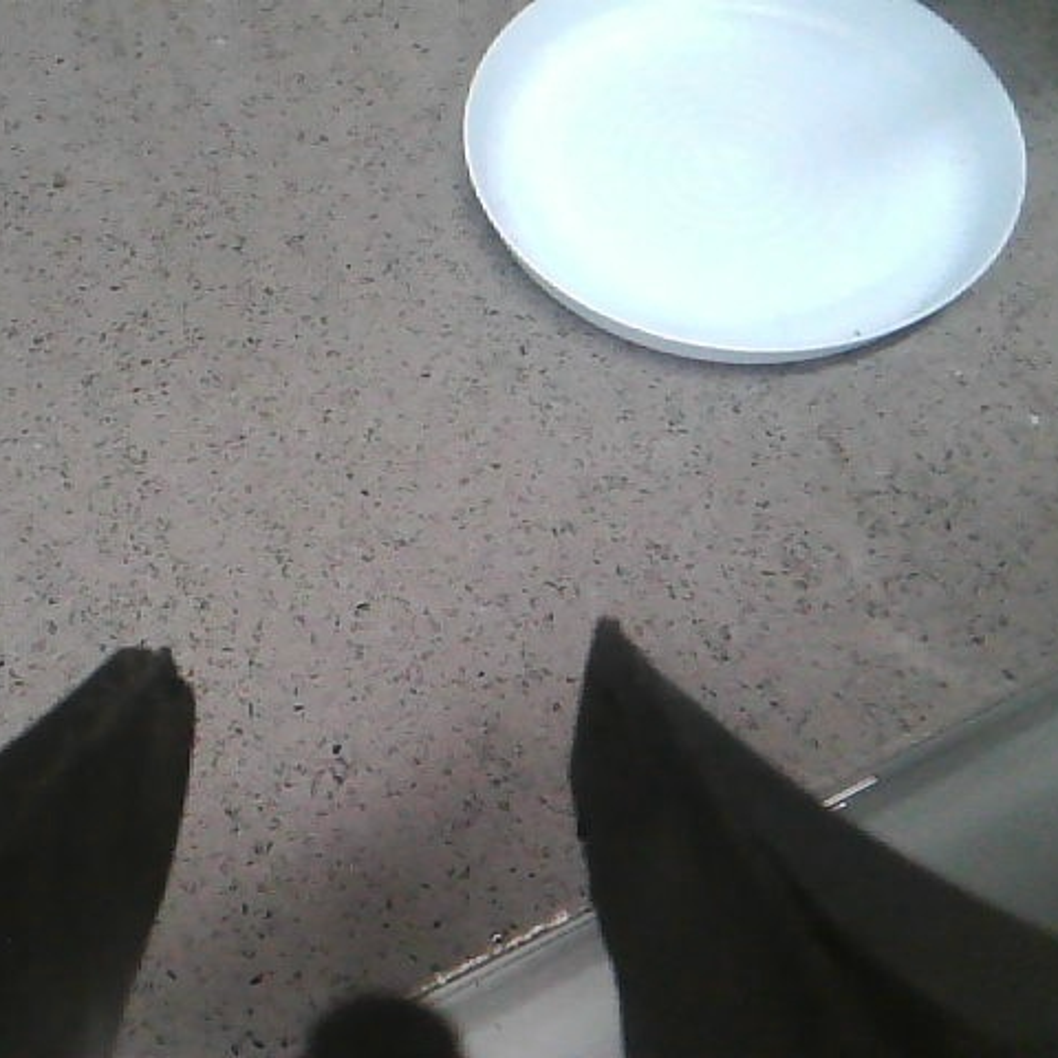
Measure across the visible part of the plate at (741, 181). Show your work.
Physical span ≈ 17.8 cm
Edges: (472, 181), (1023, 181)
Apparent span = 1023 - 472 = 551 px
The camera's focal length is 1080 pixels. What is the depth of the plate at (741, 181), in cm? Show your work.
Distance from the camera = focal length * physical span / apparent span = 1080 * 17.8 / 551 = 34.9 cm
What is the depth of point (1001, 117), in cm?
36.7
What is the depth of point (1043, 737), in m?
0.285
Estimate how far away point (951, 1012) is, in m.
0.061
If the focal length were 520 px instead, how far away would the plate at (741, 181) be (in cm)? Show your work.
Distance from the camera = focal length * physical span / apparent span = 520 * 17.8 / 551 = 16.8 cm
